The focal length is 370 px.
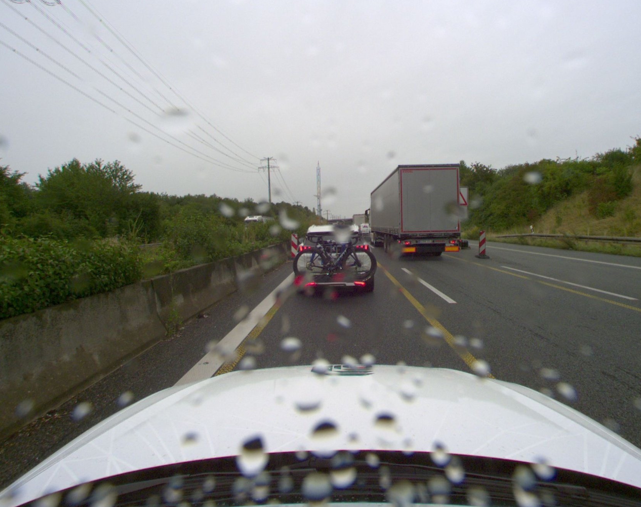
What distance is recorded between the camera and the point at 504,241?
28210mm

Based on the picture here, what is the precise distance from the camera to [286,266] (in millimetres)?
14469

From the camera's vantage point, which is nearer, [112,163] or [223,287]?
[223,287]

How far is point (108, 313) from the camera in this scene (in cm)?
447

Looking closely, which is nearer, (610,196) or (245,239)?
(245,239)

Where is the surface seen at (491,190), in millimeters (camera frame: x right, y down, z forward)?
(21129, -7726, 44525)

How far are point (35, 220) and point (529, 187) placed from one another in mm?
45238

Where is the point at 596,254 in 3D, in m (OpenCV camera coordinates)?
(12.40, 0.04, 16.23)

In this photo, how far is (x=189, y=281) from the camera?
6.70m

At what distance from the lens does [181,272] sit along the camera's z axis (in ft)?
21.2

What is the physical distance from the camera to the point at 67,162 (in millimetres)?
42123

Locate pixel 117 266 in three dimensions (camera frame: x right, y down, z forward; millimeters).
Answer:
(-2406, 128, 4568)

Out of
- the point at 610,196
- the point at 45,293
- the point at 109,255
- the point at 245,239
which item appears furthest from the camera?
the point at 610,196

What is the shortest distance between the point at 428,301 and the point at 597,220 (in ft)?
79.8

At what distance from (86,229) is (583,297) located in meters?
40.2

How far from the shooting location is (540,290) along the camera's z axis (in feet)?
26.9

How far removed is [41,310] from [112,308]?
3.16 feet

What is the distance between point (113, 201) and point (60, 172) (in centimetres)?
714

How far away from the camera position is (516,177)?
1553 inches

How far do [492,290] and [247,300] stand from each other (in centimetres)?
542

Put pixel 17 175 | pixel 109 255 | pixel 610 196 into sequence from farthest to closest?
pixel 17 175 → pixel 610 196 → pixel 109 255

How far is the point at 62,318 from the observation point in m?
3.76

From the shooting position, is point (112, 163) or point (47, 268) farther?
point (112, 163)
